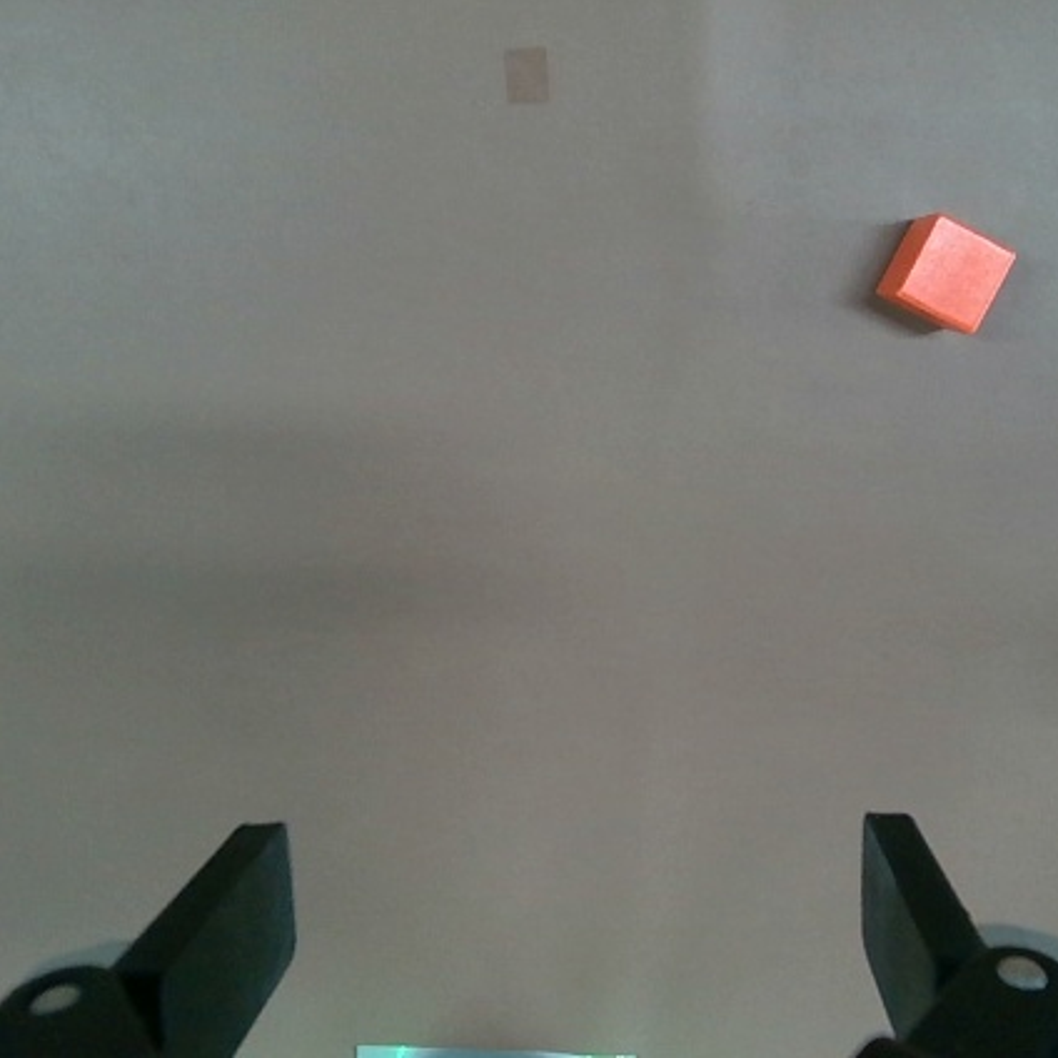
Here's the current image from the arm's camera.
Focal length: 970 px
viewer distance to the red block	517 millimetres
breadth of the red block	58 millimetres
